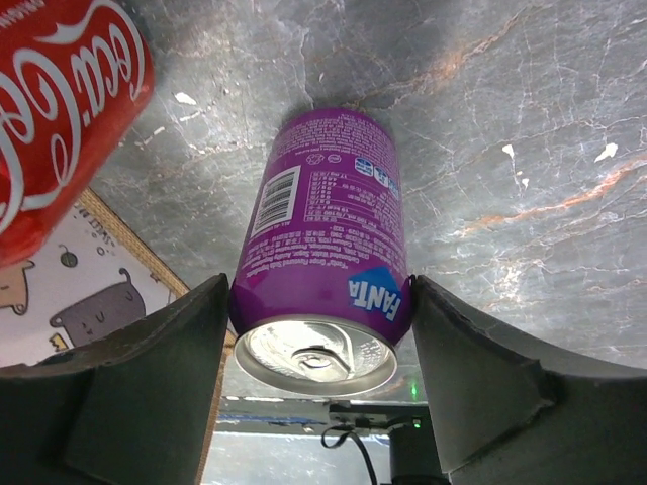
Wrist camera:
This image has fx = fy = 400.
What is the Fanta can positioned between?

It is between the two dark gripper fingers.

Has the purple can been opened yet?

No, its top still looks sealed with the pull tab in place.

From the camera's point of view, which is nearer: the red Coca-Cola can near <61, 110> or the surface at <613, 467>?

That's the surface at <613, 467>.

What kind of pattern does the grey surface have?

Marbled, with white and rusty-orange veins

